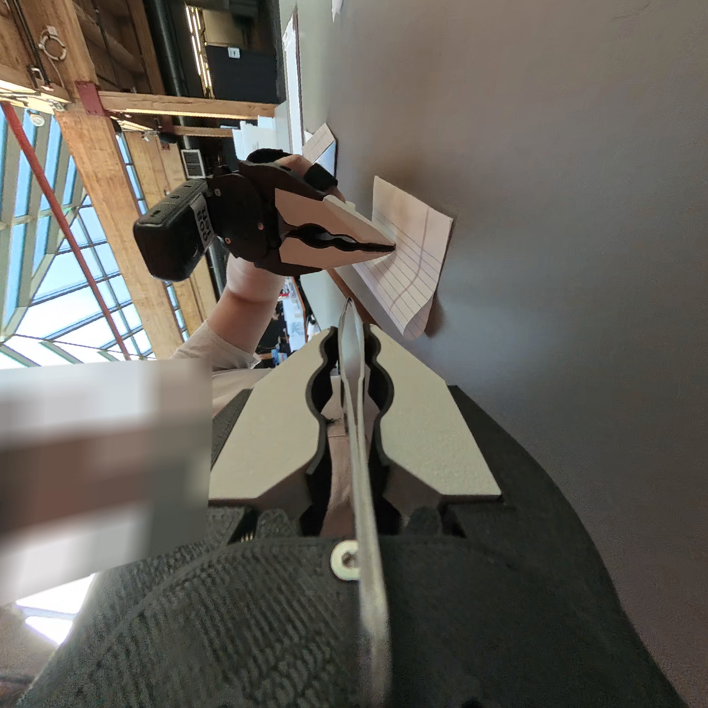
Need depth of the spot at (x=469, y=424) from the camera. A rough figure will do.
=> 0.08m.
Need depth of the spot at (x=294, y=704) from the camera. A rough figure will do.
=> 0.04m.
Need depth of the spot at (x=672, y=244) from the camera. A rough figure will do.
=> 0.08m.
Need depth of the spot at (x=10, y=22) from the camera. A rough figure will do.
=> 3.33m.
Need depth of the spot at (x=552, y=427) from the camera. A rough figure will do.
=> 0.12m.
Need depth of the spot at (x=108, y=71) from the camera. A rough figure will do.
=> 4.84m.
